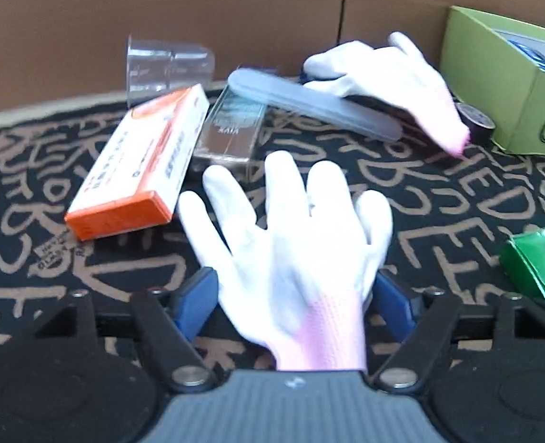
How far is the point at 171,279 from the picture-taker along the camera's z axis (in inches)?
6.95

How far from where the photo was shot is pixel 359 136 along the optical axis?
268 millimetres

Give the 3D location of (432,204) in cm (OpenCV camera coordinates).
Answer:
(10.7, -1.0, 21.9)

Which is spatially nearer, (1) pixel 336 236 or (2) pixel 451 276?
(1) pixel 336 236

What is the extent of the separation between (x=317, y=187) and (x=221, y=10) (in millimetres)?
217

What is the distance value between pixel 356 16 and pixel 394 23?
0.046 m

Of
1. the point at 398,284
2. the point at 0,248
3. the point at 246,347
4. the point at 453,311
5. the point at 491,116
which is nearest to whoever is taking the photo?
the point at 453,311

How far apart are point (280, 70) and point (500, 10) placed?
293mm

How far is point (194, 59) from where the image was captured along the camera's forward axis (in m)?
0.283

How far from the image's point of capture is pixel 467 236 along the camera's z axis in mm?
199

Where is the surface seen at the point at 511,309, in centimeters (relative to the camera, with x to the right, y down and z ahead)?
(6.6, 2.7, 8.1)

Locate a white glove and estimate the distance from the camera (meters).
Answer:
(293, 236), 0.154 meters

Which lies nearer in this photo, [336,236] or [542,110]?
[336,236]

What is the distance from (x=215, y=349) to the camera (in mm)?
152

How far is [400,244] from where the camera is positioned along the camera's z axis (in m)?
0.196

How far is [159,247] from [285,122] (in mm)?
149

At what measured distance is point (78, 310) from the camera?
0.085 m

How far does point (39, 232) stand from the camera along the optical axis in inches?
7.45
